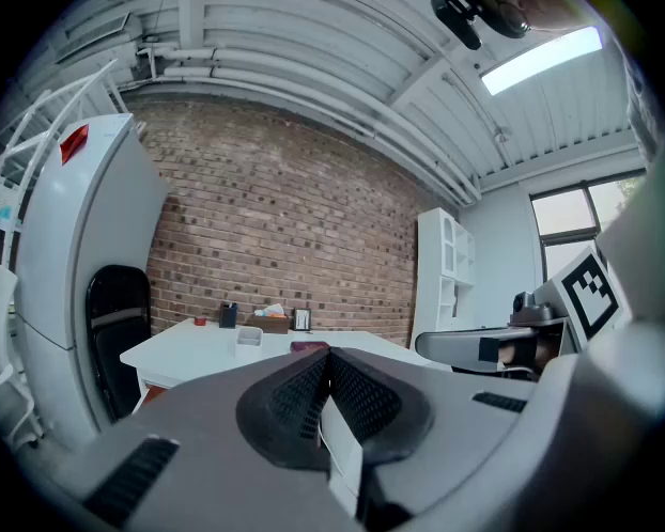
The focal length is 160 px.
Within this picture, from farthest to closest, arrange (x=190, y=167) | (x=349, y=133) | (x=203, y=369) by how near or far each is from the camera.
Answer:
1. (x=349, y=133)
2. (x=190, y=167)
3. (x=203, y=369)

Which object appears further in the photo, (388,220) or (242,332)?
(388,220)

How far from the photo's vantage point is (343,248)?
48.01 inches

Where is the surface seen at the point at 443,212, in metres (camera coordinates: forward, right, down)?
(1.383, 1.098, -0.535)

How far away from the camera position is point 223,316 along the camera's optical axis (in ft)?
2.430

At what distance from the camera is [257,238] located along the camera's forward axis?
3.134 ft

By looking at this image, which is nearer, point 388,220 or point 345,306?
point 345,306

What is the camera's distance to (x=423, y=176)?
1.791 m

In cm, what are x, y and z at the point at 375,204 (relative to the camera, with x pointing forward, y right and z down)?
(140.7, 39.9, -56.6)

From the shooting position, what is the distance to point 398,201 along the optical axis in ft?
5.106

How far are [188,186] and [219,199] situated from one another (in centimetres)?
24.5

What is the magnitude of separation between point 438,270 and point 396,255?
1.344ft

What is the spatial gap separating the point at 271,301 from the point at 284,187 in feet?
2.600

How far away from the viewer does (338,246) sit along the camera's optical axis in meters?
1.201

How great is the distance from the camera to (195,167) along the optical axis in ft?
2.573

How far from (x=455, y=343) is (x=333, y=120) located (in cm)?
185.4

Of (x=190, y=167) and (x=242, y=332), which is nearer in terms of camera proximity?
(x=242, y=332)

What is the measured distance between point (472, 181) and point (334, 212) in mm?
2234

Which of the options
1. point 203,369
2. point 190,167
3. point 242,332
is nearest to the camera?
point 203,369

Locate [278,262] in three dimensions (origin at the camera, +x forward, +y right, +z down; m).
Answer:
(1.003, -0.346, -0.024)

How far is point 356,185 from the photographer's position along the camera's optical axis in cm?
133.3

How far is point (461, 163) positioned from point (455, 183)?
290mm

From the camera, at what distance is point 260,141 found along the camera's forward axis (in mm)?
990
